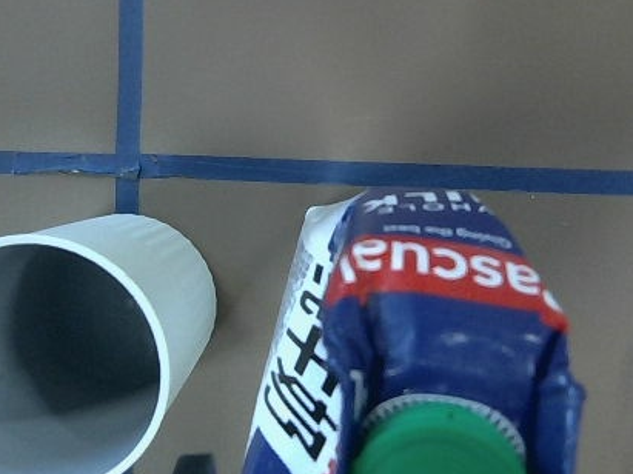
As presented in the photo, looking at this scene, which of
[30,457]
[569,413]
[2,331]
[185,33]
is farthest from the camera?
[185,33]

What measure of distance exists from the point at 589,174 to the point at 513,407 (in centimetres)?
19.2

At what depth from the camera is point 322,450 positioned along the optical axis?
0.140 metres

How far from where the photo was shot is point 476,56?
287mm

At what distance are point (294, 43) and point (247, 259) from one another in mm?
92

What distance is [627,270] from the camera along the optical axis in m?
0.295

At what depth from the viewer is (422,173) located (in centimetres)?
29.4

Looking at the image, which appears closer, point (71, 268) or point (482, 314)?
point (482, 314)

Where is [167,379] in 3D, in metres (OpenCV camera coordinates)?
(-0.045, 0.043, 0.214)

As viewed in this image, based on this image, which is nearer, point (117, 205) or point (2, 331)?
point (2, 331)

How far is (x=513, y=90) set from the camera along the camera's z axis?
288 mm

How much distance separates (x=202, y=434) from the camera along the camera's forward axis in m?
0.317

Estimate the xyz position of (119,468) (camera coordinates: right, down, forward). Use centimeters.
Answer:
(-6.0, 7.0, 21.7)

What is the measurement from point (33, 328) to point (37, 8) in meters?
0.132

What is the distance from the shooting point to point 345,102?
29.3 cm

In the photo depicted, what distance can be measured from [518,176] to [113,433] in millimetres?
186

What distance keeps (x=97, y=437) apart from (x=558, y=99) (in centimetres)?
21.9

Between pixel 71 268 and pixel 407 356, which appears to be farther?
pixel 71 268

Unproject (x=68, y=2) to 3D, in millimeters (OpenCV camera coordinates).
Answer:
(-102, -97, 293)

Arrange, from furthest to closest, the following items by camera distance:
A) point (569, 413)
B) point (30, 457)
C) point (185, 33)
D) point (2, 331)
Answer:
point (185, 33) > point (2, 331) > point (30, 457) > point (569, 413)

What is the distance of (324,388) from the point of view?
14.9cm

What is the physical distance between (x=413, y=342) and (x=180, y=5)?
212 millimetres

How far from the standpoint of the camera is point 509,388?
12.5 centimetres
